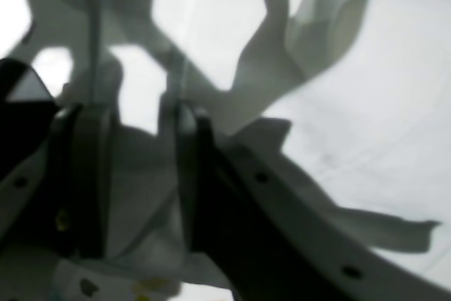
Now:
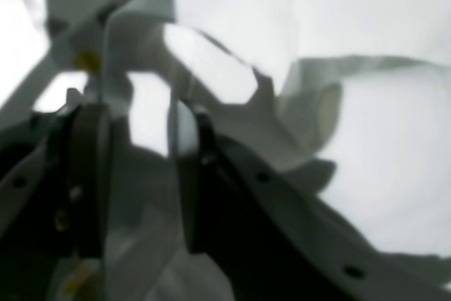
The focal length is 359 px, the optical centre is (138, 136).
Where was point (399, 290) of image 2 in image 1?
on the gripper
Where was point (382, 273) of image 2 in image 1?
on the gripper
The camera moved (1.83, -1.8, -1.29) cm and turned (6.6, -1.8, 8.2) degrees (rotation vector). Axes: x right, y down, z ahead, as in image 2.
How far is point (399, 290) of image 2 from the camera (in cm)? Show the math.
In image 1: it moves with the camera, so can't triangulate
Estimated depth: about 5.1 cm
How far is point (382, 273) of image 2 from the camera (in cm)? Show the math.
In image 1: it moves with the camera, so can't triangulate
Estimated depth: about 5.4 cm
